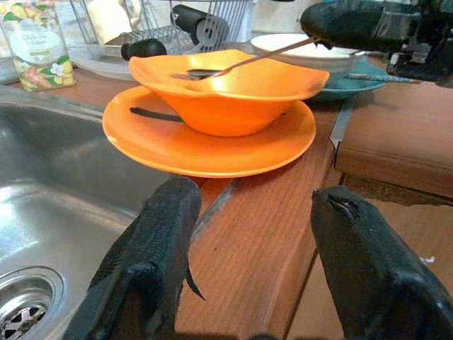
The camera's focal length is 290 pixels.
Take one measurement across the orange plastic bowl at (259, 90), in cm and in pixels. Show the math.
Actual size ≈ 14.3 cm
Opposite edges: (162, 98), (323, 85)
Size in pixels = √((323 - 162)² + (98 - 85)²) = 162 px
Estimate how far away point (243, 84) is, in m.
0.352
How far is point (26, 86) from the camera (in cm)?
42.7
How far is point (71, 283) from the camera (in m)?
0.352
